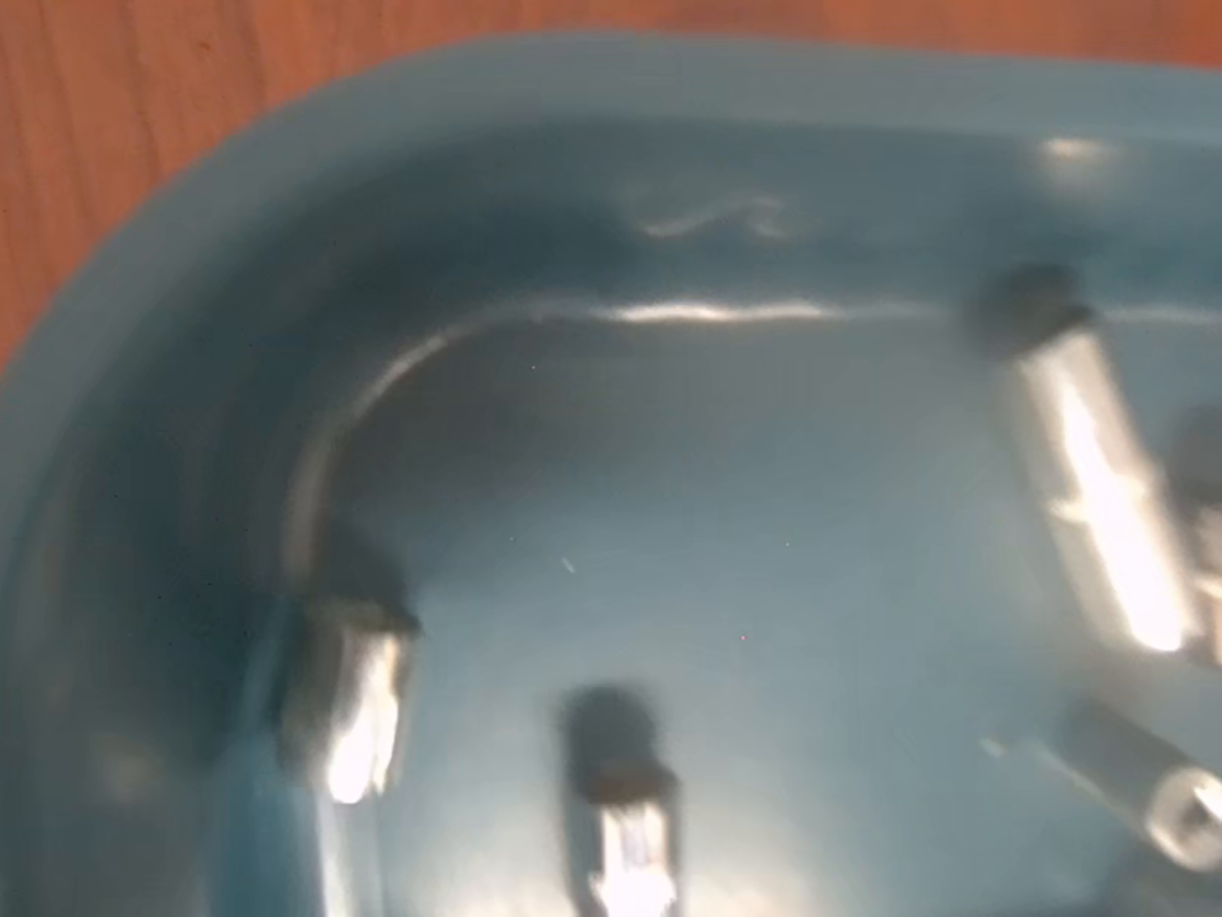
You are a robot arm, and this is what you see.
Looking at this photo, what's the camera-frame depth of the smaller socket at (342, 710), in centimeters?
12.7 centimeters

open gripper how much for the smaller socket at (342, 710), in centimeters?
1.5 centimeters

